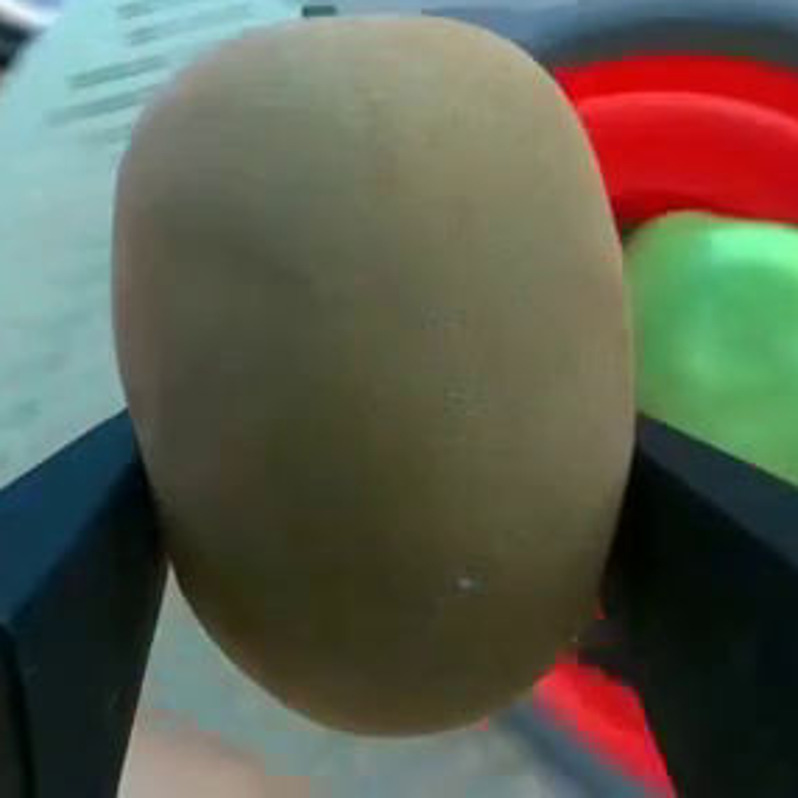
Suppose a bug flipped the camera feed horizontally. Would the green apple then show up to the left or right of the dull green-brown kiwi?
=> left
Where should a text box go to avoid covering the green apple, left or right?
=> left
